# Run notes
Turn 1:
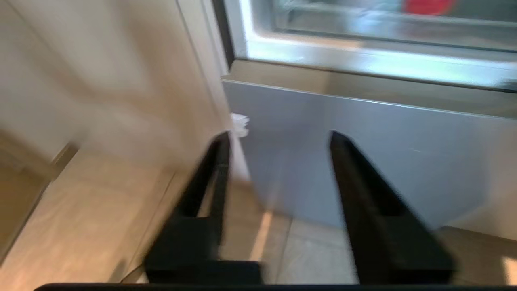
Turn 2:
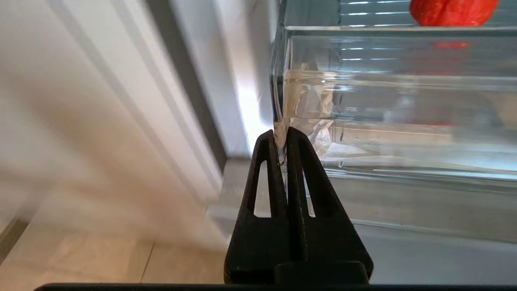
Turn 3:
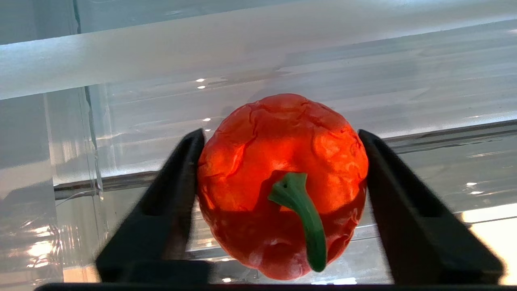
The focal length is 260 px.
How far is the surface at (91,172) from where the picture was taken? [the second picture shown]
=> That's 17.3 in.
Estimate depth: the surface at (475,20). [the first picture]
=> 16.4 in or so.
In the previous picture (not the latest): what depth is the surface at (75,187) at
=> About 20.4 in from the camera.
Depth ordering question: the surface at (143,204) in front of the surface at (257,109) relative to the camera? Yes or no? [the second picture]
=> No.
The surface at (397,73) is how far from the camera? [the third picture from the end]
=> Roughly 18.4 in from the viewpoint.
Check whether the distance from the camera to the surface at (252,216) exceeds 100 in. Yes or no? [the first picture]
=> No.
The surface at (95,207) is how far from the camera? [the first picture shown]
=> Depth: 50.4 in.
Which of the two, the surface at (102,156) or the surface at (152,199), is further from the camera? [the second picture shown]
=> The farther one is the surface at (152,199).
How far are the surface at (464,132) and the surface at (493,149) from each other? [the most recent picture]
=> Roughly 1.1 in in a straight line.
